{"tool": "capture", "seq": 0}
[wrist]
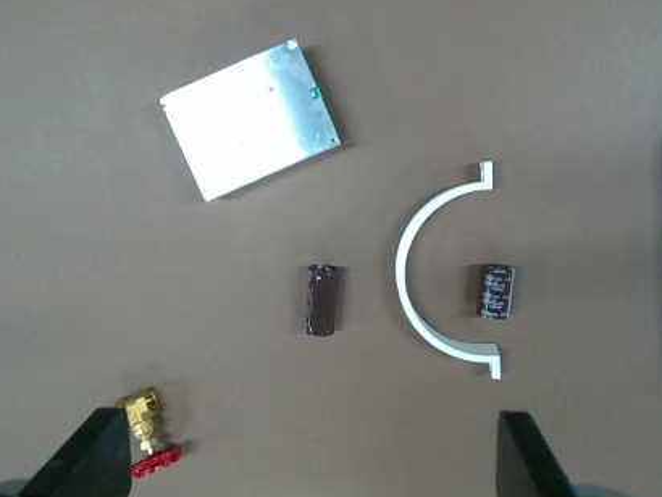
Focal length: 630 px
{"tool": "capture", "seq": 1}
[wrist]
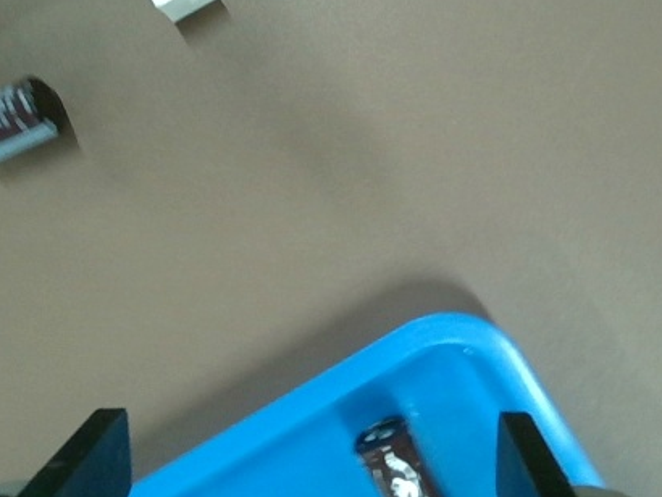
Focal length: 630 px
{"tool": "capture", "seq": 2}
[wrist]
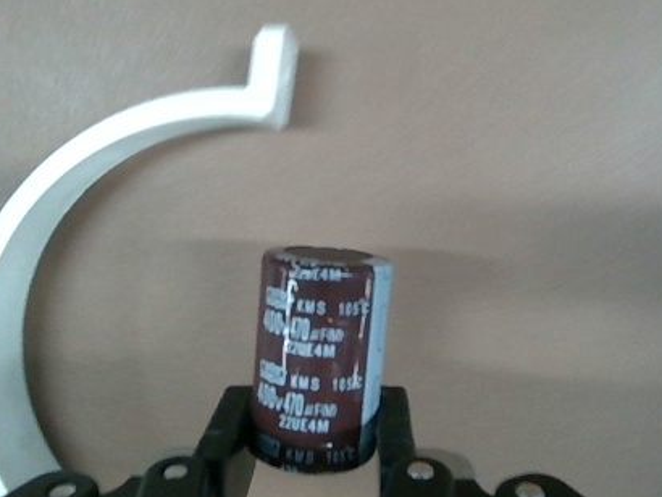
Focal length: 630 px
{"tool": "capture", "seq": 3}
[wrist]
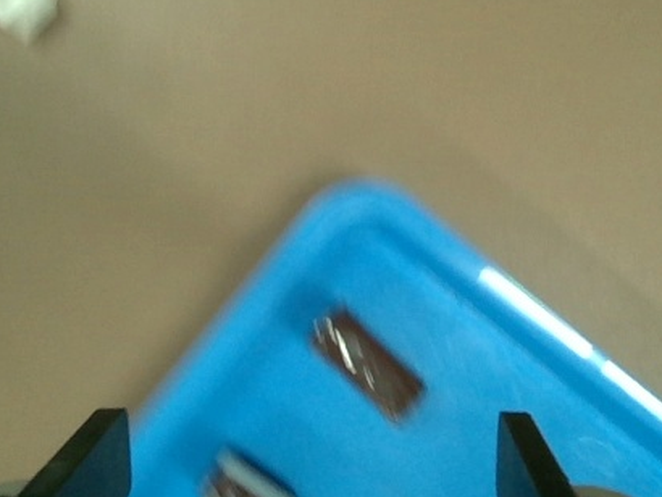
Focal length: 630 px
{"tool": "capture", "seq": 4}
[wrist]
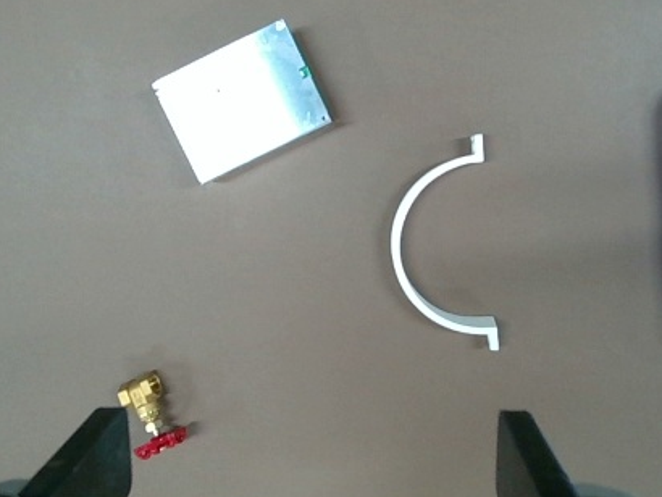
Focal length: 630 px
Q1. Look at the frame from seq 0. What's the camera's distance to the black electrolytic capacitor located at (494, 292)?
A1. 22.0 in

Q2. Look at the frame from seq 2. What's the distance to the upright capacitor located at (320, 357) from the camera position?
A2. 5.3 in

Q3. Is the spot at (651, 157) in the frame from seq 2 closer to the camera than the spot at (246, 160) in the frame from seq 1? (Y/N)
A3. Y

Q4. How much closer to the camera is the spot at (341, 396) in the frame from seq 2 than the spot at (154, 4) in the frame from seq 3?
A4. 7.6 in

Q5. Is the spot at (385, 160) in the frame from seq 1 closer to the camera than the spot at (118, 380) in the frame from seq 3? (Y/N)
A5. Y

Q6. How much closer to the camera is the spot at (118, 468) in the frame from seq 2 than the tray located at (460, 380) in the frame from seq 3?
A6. 5.0 in

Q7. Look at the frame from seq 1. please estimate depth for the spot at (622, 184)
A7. 11.4 in

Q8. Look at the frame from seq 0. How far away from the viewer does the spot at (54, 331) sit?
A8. 24.4 in

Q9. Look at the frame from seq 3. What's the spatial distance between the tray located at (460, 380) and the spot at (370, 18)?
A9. 8.0 in

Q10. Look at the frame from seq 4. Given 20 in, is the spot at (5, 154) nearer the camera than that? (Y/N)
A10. N

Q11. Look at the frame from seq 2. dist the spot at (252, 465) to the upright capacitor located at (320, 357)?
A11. 1.7 in

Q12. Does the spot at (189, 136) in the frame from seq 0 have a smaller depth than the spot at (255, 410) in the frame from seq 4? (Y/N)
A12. Y

